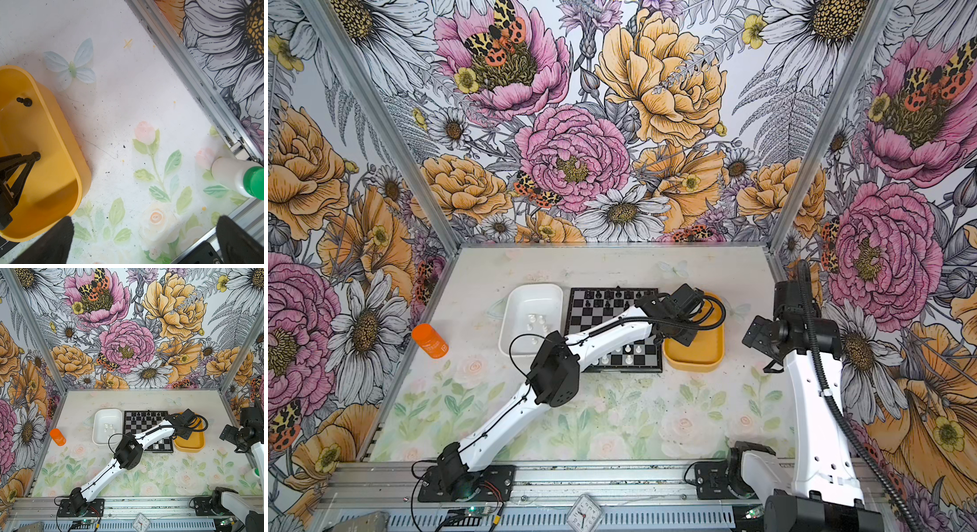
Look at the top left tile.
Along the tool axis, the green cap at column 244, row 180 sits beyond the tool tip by 9.7 centimeters.
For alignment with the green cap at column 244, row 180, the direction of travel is right.
